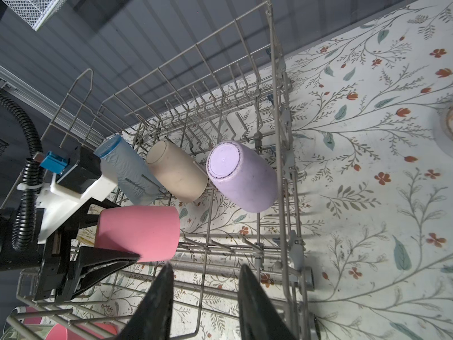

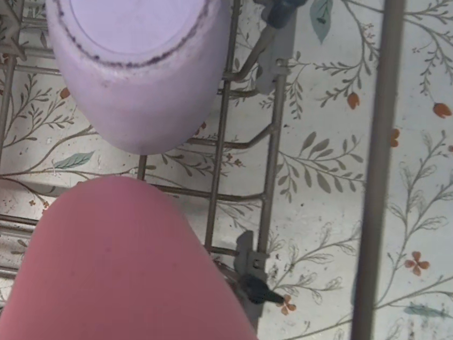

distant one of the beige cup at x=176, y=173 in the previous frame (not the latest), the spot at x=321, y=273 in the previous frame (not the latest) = the beige cup at x=176, y=173 in the previous frame (not the latest)
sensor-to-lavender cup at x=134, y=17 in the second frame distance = 102 millimeters
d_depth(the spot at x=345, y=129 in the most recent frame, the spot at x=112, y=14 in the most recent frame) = 175 millimeters
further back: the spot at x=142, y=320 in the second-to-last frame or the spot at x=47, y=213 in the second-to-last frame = the spot at x=47, y=213 in the second-to-last frame
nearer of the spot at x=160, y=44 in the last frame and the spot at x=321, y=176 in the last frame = the spot at x=160, y=44 in the last frame
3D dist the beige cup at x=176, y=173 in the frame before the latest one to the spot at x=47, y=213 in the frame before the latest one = 170 millimeters
